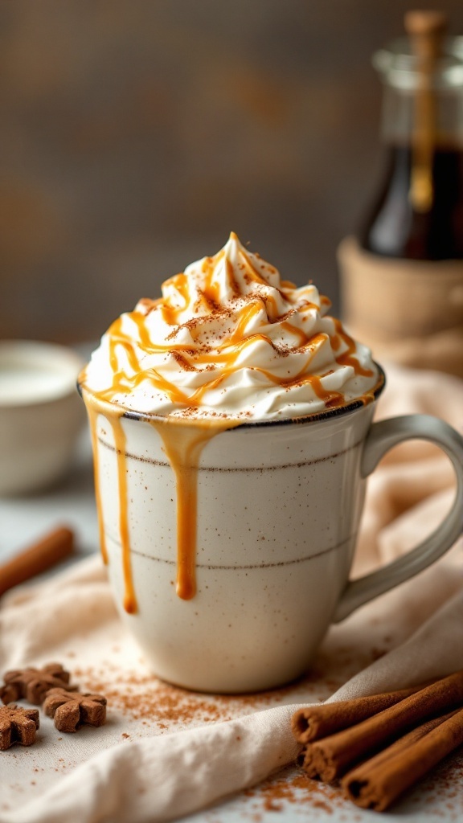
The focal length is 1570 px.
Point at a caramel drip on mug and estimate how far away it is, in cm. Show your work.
Location: (122, 487)
Edges: (91, 395), (129, 612)
Size in pixels = √((129 − 91)² + (612 − 395)²) = 220 px
Actual size ≈ 6.6 cm
Depth = focal length × actual size / size in pixels = 1570 × 6.6 / 220 = 47.1 cm
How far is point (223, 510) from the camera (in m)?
0.459
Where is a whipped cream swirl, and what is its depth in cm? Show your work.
Location: (231, 346)
Edges: (93, 354), (367, 349)
Size in pixels = √((367 − 93)² + (354 − 349)²) = 274 px
Actual size ≈ 8.1 cm
Depth = focal length × actual size / size in pixels = 1570 × 8.1 / 274 = 46.4 cm
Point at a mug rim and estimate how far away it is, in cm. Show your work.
Location: (253, 422)
Edges: (83, 398), (379, 395)
Size in pixels = √((379 − 83)² + (398 − 395)²) = 296 px
Actual size ≈ 8.5 cm
Depth = focal length × actual size / size in pixels = 1570 × 8.5 / 296 = 45.1 cm
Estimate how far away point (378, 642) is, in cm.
52.6
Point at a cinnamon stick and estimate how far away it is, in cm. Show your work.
Location: (342, 714)
Edges: (293, 730), (422, 688)
Size in pixels = √((422 − 293)² + (730 − 688)²) = 136 px
Actual size ≈ 3.9 cm
Depth = focal length × actual size / size in pixels = 1570 × 3.9 / 136 = 45.0 cm
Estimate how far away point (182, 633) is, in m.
0.480
